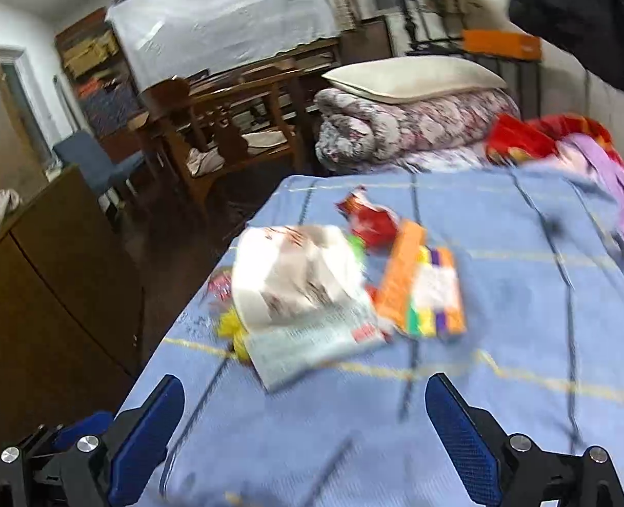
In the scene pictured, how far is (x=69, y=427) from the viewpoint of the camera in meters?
0.16

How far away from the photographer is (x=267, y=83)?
0.92m

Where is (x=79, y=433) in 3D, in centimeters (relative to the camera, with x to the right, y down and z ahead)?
(-18.5, 13.5, 16.8)

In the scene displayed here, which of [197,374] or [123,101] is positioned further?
[123,101]

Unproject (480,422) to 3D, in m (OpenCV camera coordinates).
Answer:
(0.050, 0.047, 0.073)

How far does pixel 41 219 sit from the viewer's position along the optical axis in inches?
24.59

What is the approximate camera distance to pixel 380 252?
1.114ft

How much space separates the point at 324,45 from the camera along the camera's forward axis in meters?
2.68

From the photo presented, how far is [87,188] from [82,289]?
48.6 centimetres

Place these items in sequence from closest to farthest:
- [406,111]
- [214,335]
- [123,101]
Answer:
[214,335] < [406,111] < [123,101]

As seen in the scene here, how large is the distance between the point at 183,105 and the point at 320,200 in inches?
27.81

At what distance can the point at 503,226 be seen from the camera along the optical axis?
0.33 meters

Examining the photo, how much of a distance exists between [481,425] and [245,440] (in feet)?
0.63

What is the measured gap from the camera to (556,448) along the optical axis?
133 mm

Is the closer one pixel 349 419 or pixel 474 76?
pixel 349 419

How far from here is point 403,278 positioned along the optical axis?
256 mm

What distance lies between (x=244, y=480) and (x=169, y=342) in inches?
7.39

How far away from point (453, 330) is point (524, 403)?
0.08 metres

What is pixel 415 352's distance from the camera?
23.1cm

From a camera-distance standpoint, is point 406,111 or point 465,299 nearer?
point 465,299

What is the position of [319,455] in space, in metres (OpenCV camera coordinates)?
(0.005, 0.127, 0.170)

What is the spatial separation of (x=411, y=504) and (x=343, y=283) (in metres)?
0.16

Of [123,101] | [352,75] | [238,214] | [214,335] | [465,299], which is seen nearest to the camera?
[465,299]
